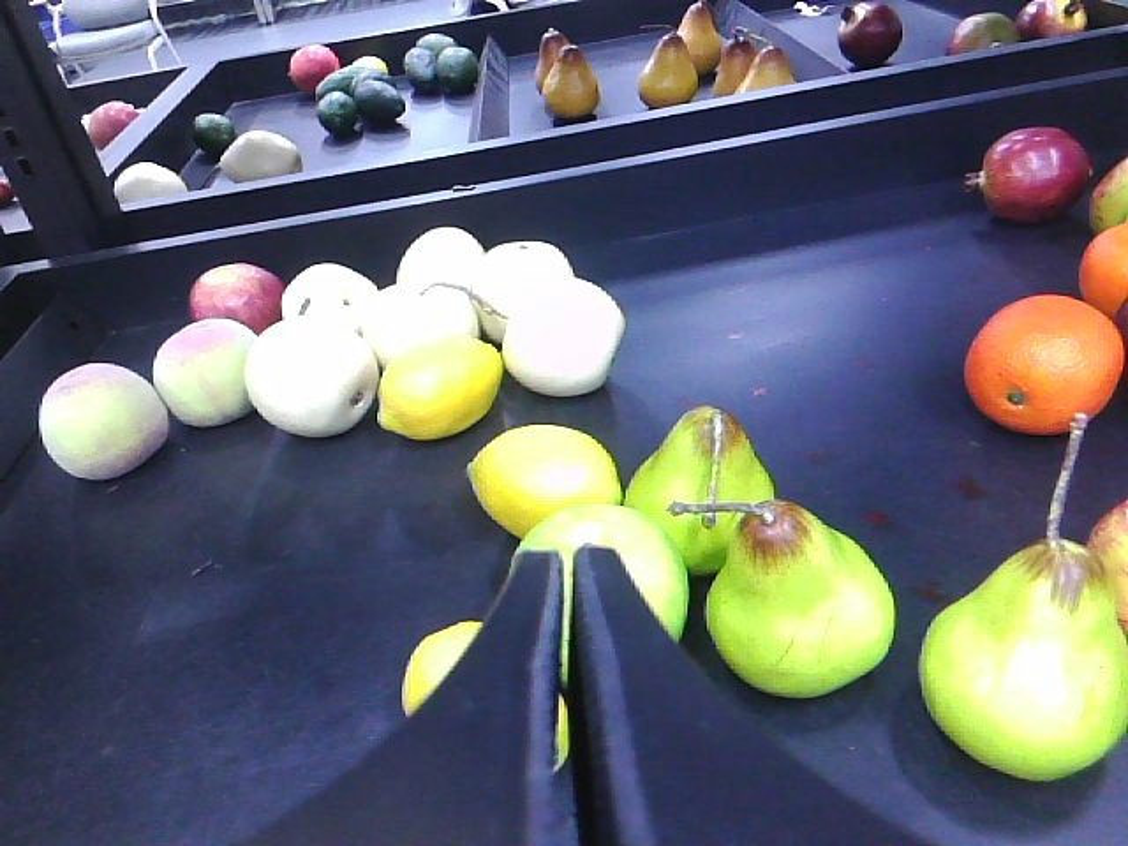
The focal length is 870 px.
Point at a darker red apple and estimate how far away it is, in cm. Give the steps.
Position in the image: (1035, 171)
Endpoints: (998, 140), (1067, 208)
Apparent span = sqrt((1067 - 998)**2 + (208 - 140)**2) = 97 px
Actual span ~ 7.7 cm
Distance from the camera = focal length * actual span / apparent span = 870 * 7.7 / 97 = 69.1 cm
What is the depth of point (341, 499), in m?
0.552
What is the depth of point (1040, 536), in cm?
44.1
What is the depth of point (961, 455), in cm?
50.2
